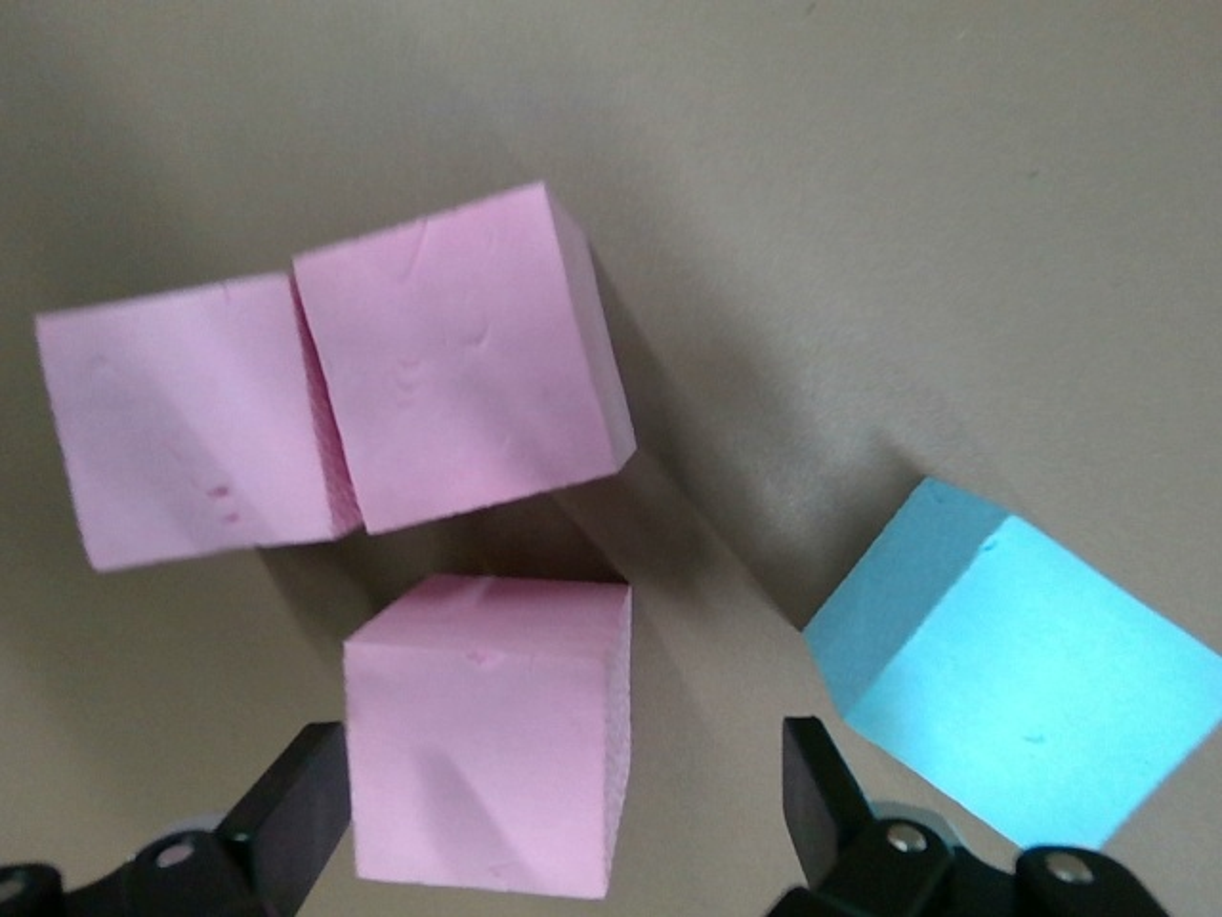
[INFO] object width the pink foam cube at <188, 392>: 6.4 cm
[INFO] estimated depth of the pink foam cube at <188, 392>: 16.6 cm
